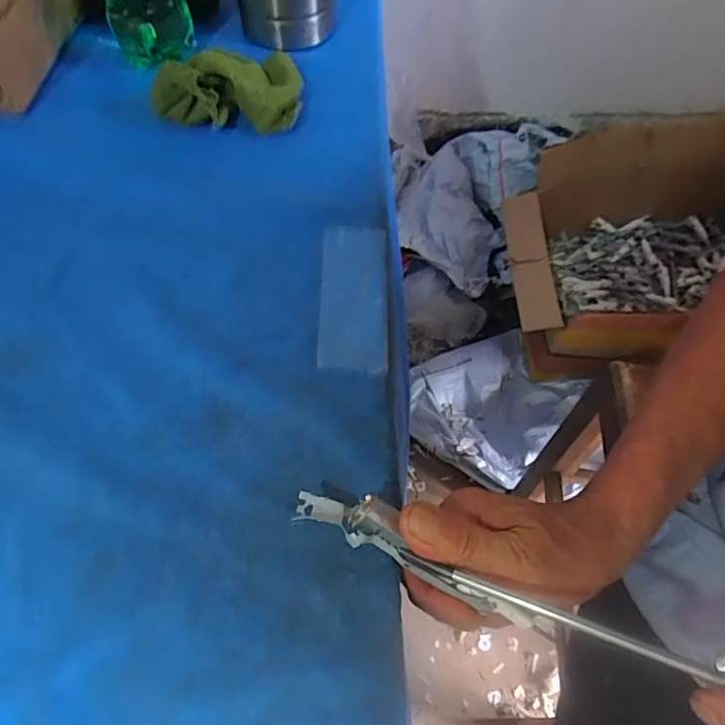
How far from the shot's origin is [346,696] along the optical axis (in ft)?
0.734

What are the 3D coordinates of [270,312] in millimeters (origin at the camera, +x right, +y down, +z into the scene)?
(-58, -28, 351)

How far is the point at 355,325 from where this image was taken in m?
0.342

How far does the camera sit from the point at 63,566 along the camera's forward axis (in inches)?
9.88

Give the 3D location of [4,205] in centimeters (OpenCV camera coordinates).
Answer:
(-23.5, -9.8, 37.7)

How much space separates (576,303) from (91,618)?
956 mm

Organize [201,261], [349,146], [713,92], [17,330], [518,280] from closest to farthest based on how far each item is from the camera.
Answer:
[17,330], [201,261], [349,146], [518,280], [713,92]

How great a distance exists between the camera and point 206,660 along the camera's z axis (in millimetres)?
229

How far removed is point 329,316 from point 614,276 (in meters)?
0.844

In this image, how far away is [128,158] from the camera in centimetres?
40.9

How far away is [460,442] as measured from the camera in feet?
3.177

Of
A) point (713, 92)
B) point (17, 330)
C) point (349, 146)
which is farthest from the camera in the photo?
point (713, 92)

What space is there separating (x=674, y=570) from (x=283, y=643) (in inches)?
8.97

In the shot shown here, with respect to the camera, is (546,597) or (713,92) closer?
(546,597)

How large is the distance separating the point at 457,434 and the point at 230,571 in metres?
0.767

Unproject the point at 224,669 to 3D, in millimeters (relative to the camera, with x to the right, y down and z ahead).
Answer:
(-63, 139, 228)

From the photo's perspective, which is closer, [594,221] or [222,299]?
[222,299]

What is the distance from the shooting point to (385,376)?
1.054 feet

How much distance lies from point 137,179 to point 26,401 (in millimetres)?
179

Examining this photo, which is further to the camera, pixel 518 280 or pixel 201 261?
pixel 518 280

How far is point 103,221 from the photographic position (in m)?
0.380

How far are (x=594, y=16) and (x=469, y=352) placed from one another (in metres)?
0.535

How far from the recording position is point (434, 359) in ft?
3.422
